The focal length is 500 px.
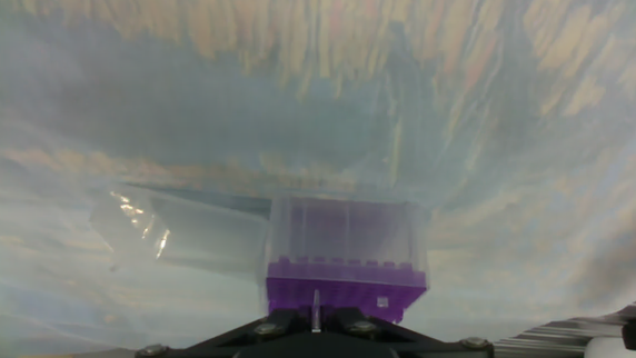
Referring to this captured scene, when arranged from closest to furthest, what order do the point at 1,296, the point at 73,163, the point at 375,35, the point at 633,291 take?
1. the point at 375,35
2. the point at 73,163
3. the point at 633,291
4. the point at 1,296

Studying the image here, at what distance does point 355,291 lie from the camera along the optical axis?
10.00 inches

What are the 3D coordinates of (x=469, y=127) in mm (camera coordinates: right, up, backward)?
(59, 20, -196)

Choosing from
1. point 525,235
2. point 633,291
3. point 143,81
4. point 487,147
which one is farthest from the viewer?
point 633,291

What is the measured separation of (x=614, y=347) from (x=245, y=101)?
594mm

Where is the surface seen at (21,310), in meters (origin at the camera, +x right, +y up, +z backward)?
(-0.328, -0.146, -0.562)

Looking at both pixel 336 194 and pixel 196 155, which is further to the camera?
pixel 336 194

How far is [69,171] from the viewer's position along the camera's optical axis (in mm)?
247

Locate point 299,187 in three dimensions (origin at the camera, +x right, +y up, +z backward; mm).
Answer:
(-9, -4, -251)

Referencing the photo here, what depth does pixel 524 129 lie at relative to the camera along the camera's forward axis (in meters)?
0.195

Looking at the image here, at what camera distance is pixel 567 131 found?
196mm

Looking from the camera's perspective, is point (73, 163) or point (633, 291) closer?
point (73, 163)

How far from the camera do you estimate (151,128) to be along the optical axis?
20.8 centimetres

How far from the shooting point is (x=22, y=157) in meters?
0.236

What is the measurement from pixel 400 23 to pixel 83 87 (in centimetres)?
11.6

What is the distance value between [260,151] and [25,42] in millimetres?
95

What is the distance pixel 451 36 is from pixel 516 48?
0.84 inches

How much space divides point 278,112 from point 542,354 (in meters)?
0.692

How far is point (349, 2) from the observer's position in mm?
143

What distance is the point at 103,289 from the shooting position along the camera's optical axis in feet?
1.512

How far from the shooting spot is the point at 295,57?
0.539ft

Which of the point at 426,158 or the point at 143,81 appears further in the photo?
the point at 426,158

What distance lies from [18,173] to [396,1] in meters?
0.207
